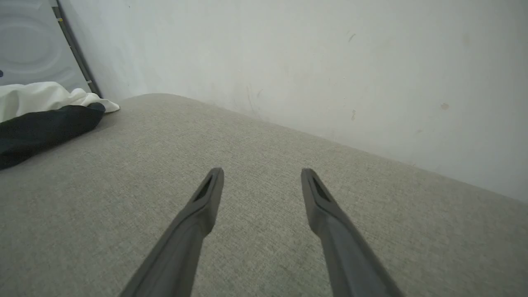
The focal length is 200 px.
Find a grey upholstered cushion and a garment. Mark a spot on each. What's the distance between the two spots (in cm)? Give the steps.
Grey upholstered cushion: at (96, 195), depth ≈ 19.7 cm
Garment: at (35, 131), depth ≈ 27.0 cm
Offset in the image plane ≈ 16.9 cm
Depth offset = 27.0 - 19.7 = 7.3 cm
Distance = √(offset in the image plane² + depth offset²) = √(16.9² + 7.3²) = 18.4 cm
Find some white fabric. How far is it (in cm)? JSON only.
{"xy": [39, 96], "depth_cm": 30.7}
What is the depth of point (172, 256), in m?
0.06
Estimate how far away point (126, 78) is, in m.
1.01
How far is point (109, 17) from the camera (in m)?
0.80
